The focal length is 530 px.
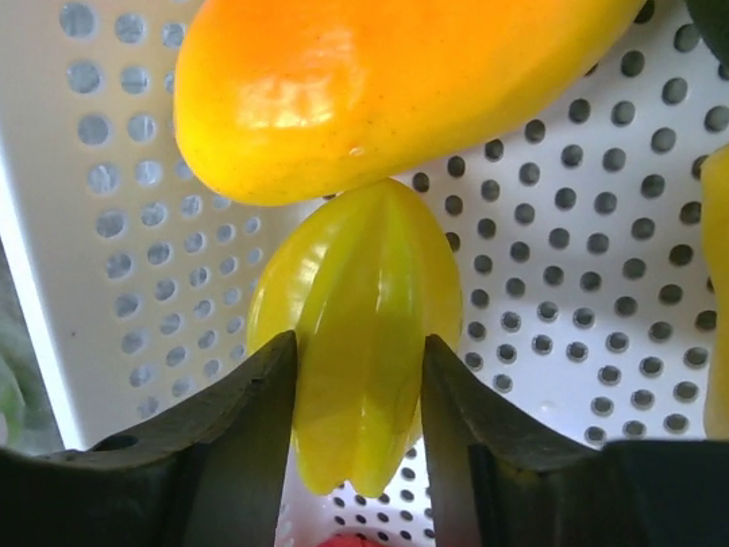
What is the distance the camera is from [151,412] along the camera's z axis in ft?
0.523

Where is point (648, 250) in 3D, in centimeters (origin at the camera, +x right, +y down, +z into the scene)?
(7.9, -0.6, 14.4)

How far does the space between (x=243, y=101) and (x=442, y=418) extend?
0.074 metres

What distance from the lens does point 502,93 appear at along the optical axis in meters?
0.102

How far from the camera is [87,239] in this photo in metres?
0.130

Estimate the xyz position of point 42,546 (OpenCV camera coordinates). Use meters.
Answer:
(-0.026, 0.022, 0.042)

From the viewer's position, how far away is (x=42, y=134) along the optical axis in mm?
115

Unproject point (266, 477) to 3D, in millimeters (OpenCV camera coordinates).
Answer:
(-19, 40, 104)

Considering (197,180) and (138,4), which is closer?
(138,4)

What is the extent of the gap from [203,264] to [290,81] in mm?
75

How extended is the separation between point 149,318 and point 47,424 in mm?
237

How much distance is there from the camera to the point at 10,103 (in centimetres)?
10.8

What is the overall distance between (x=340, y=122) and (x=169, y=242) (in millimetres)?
71

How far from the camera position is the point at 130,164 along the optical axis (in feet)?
0.441

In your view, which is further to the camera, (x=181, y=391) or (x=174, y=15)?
(x=181, y=391)

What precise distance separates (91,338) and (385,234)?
0.263 feet

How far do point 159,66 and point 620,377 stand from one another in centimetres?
15.7

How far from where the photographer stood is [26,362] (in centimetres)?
30.9

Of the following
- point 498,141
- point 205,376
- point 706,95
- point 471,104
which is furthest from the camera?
point 205,376

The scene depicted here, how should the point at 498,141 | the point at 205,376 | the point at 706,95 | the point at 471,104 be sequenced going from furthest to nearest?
the point at 205,376 > the point at 498,141 > the point at 706,95 > the point at 471,104

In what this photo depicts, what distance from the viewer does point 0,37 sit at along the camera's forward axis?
103 millimetres

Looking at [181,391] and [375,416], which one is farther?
[181,391]

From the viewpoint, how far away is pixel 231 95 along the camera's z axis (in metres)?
0.110
